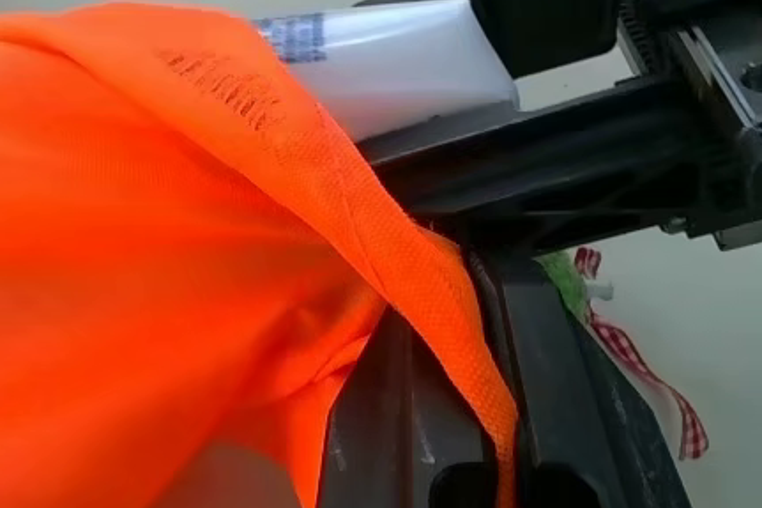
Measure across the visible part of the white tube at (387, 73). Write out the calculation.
Real size ≈ 1.9 cm
Opposite edges: (380, 5), (394, 128)
Size in the image = √((394 − 380)² + (128 − 5)²) = 124 px
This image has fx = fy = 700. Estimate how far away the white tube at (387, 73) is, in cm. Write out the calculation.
Depth = focal length × real size ÷ size in the image = 700 × 1.9 ÷ 124 = 10.7 cm
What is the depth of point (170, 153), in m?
0.095
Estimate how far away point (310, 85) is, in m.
0.101
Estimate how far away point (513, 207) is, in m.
0.098
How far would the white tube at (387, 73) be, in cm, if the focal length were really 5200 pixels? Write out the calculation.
Depth = focal length × real size ÷ size in the image = 5200 × 1.9 ÷ 124 = 79.7 cm
